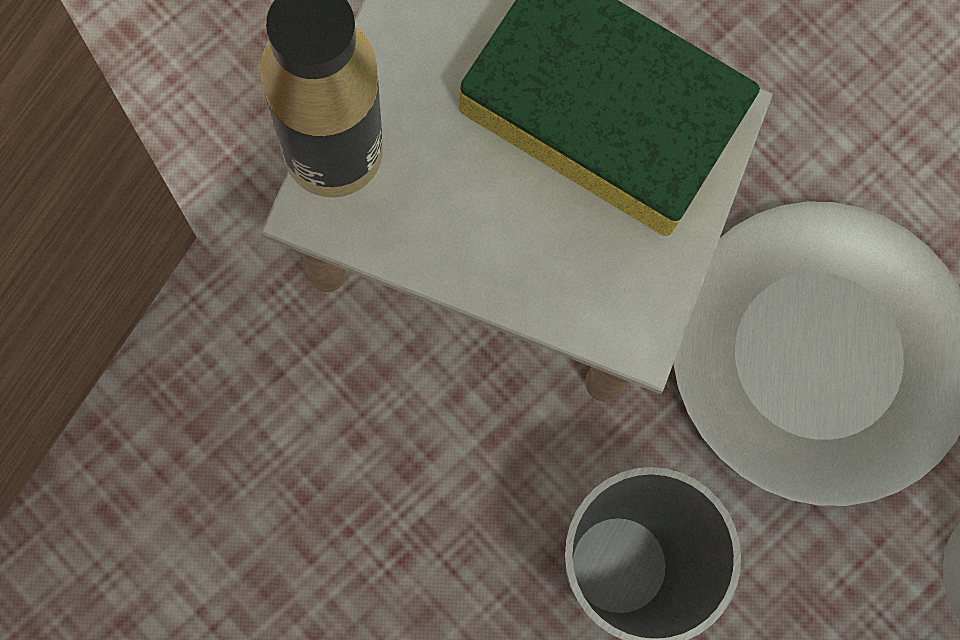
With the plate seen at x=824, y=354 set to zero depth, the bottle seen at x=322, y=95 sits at -198 millimetres.
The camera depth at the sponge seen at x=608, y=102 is 602 millimetres.
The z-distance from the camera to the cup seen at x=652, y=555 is 690 millimetres.
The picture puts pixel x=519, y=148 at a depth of 626 millimetres.
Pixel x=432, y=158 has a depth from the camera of 626 millimetres.
